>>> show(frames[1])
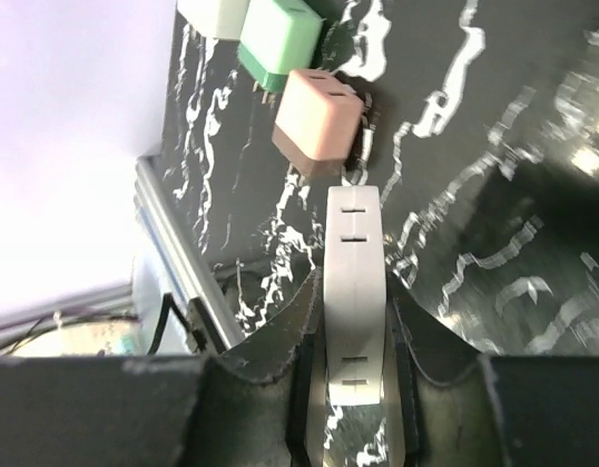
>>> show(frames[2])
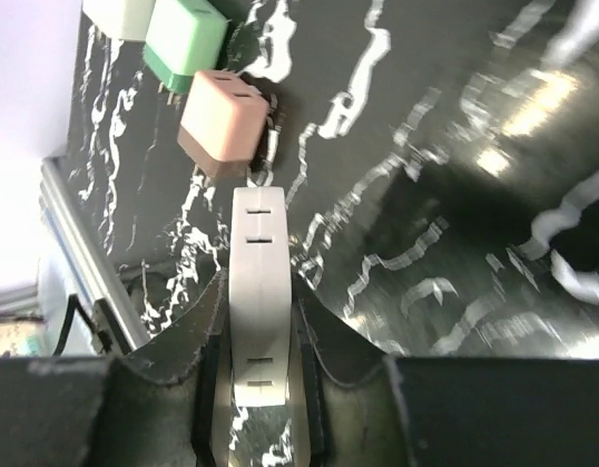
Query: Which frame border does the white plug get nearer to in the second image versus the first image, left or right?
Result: Left.
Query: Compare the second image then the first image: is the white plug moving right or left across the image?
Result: Right.
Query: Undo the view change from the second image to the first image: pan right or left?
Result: Right.
